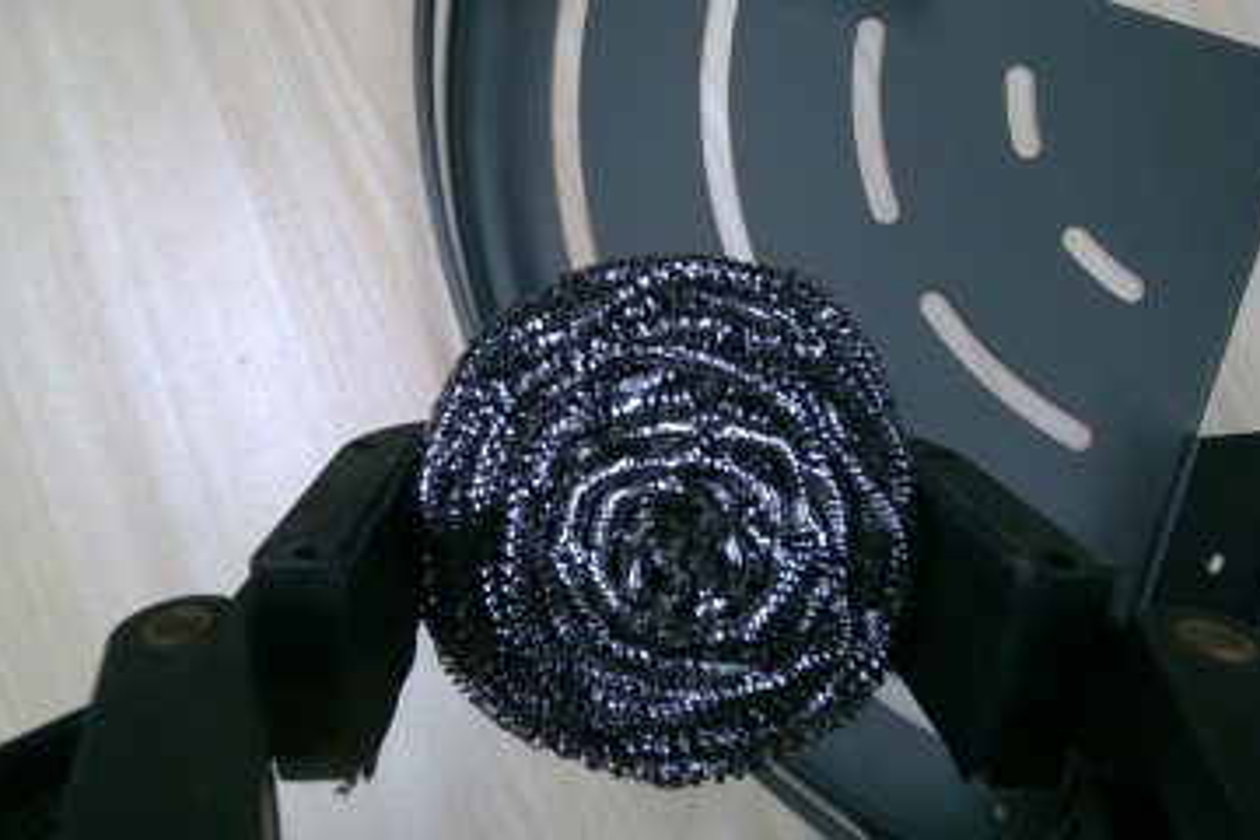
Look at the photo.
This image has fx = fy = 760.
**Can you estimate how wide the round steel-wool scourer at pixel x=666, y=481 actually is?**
45 millimetres wide.

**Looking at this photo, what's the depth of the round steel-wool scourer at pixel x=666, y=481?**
67 millimetres or so.

